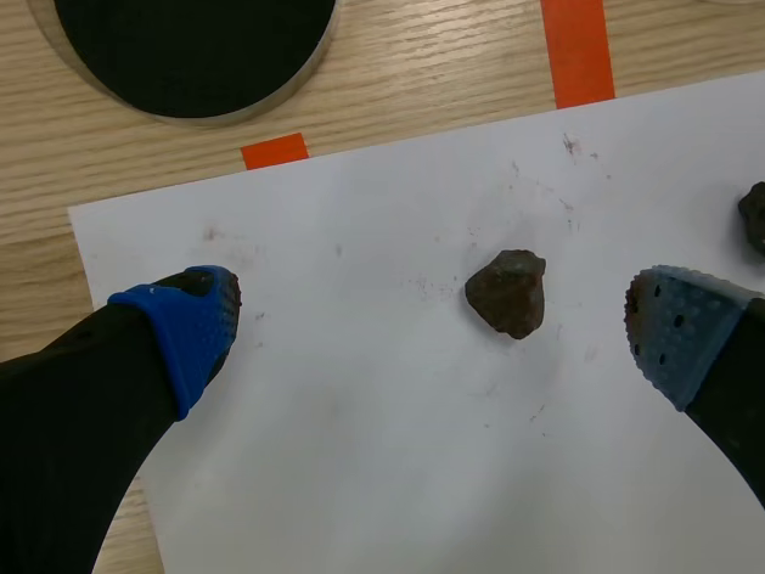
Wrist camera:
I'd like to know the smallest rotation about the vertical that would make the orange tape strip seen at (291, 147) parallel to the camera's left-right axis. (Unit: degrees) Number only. 12
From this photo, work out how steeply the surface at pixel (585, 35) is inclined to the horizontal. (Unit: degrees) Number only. 0
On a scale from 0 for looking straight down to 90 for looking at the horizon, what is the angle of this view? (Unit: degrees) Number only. 6
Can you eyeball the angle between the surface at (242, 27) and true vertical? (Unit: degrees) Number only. 83
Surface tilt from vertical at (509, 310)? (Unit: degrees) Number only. 52
